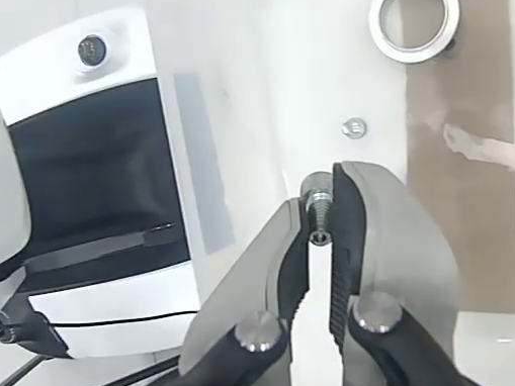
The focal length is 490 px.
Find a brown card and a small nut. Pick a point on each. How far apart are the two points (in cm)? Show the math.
Brown card: at (468, 230), depth ≈ 28.0 cm
Small nut: at (352, 126), depth ≈ 29.4 cm
Gap across the image ≈ 9.0 cm
Depth gap = 29.4 - 28.0 = 1.4 cm
Distance = √(gap across the image² + depth gap²) = √(9.0² + 1.4²) = 9.1 cm
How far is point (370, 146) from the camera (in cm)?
29.4
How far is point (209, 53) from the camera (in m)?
0.256
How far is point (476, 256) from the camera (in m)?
0.281
